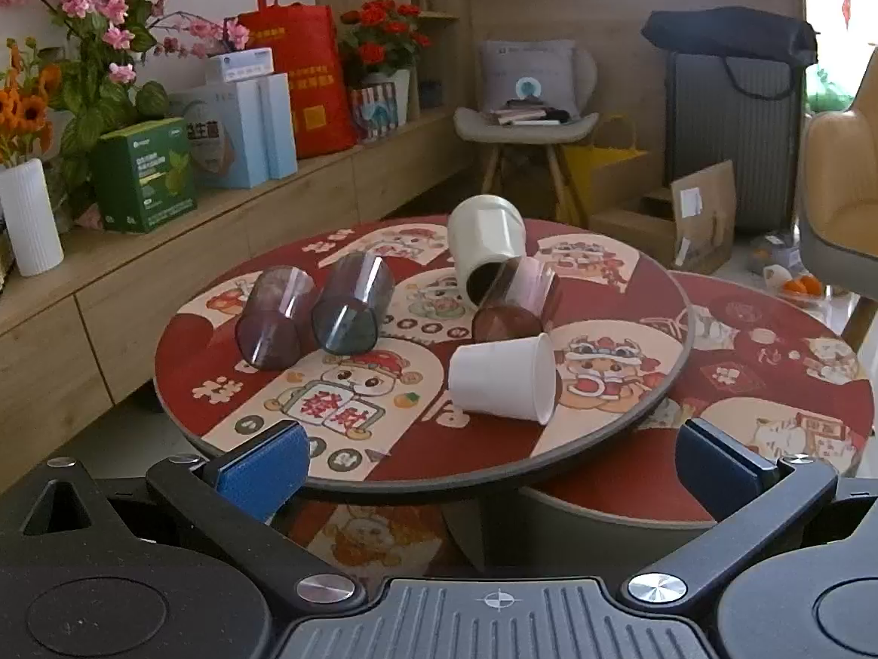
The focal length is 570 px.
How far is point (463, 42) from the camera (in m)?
2.124
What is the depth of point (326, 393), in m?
0.452
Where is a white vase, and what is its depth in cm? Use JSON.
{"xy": [22, 186], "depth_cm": 70.3}
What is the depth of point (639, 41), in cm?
190.8
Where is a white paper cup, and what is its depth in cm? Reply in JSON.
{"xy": [491, 377], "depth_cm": 39.4}
